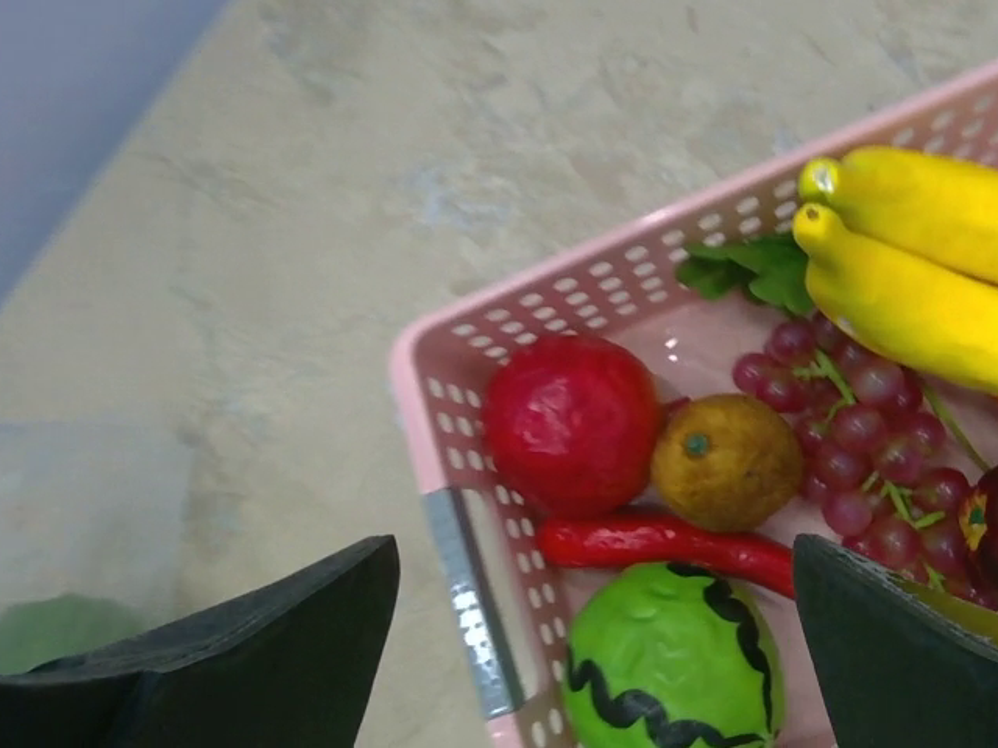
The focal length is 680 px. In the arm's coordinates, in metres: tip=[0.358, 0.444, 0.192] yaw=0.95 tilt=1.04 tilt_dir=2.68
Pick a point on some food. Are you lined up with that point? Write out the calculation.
Food: pixel (863, 452)
Spot straight below the gripper: (669, 560)
Offset right in the image ≈ 0.073 m
Offset up in the image ≈ 0.039 m
Image right, in the arm's axes = (cos(yaw), sin(yaw)) = (cos(0.95), sin(0.95)) = (0.582, 0.813)
Image up, in the arm's axes = (-sin(yaw), cos(yaw)) = (-0.813, 0.582)
Move = offset right × image right + offset up × image up = 0.073 × (0.582, 0.813) + 0.039 × (-0.813, 0.582) = (0.011, 0.082) m
Target = tip + move = (0.358, 0.444) + (0.011, 0.082) = (0.369, 0.526) m
Length of the move = √(0.011² + 0.082²) = 0.083 m
Lined up (within 0.02 m)? 0.083 ≥ 0.02, so no
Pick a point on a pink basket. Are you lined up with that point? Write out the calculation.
Pink basket: pixel (598, 296)
Spot straight below the gripper: (669, 560)
Offset right in the image ≈ -0.025 m
Offset up in the image ≈ 0.106 m
Image right, in the arm's axes = (cos(yaw), sin(yaw)) = (cos(0.95), sin(0.95)) = (0.582, 0.813)
Image up, in the arm's axes = (-sin(yaw), cos(yaw)) = (-0.813, 0.582)
Move = offset right × image right + offset up × image up = -0.025 × (0.582, 0.813) + 0.106 × (-0.813, 0.582) = (-0.101, 0.041) m
Target = tip + move = (0.358, 0.444) + (-0.101, 0.041) = (0.257, 0.485) m
Length of the move = √((-0.101)² + 0.041²) = 0.109 m
Lined up (within 0.02 m)? 0.109 ≥ 0.02, so no
